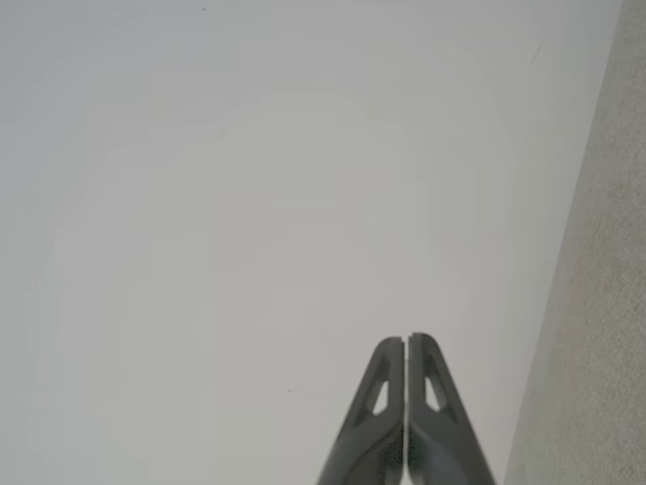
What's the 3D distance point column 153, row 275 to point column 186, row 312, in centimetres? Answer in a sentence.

The actual distance between point column 153, row 275 and point column 186, row 312 is close to 5.4 cm.

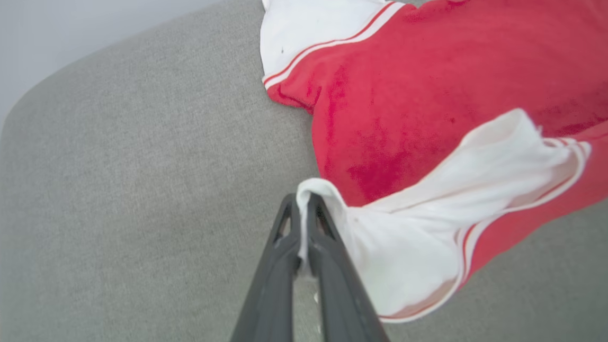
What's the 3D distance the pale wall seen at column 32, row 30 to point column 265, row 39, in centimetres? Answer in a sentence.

The actual distance between the pale wall seen at column 32, row 30 and point column 265, row 39 is close to 38.3 cm.

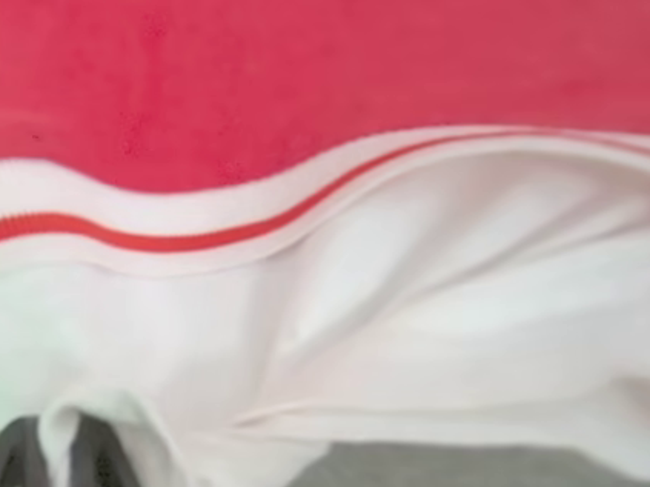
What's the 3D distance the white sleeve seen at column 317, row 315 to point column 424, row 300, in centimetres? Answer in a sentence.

The actual distance between the white sleeve seen at column 317, row 315 and point column 424, row 300 is close to 2.2 cm.

